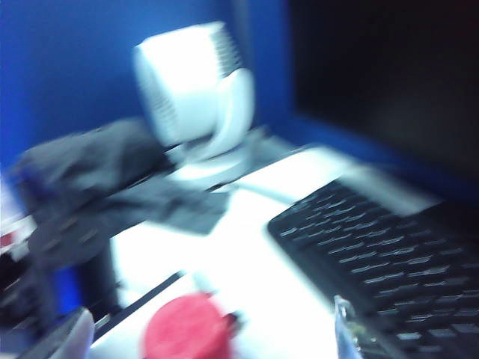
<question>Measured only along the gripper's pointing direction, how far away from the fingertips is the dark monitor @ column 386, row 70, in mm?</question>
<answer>289 millimetres</answer>
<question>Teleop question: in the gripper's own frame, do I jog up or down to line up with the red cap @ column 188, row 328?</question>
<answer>down</answer>
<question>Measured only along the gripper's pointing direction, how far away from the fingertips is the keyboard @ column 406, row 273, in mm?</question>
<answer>200 millimetres</answer>
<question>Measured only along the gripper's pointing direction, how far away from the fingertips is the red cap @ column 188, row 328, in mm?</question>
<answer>13 millimetres</answer>
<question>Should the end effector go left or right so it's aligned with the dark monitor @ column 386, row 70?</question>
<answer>right</answer>
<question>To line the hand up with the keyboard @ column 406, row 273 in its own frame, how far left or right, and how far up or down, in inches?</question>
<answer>right: 7.0 inches, down: 7.7 inches</answer>
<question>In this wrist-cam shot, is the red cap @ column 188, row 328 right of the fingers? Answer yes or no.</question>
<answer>no</answer>
